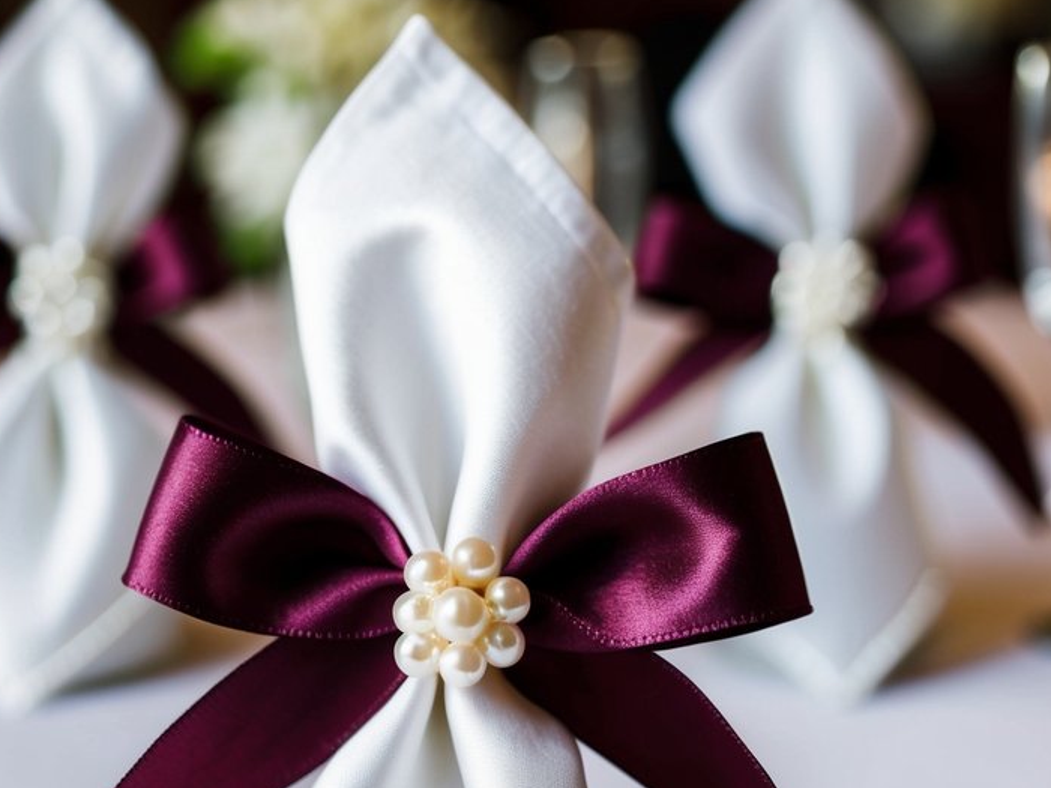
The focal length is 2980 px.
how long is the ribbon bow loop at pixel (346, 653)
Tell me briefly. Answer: Best guess, 13.1 centimetres.
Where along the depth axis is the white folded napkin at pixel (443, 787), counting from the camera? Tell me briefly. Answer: About 57.2 centimetres from the camera.
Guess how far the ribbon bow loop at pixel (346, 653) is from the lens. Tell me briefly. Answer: That's 58.7 centimetres.
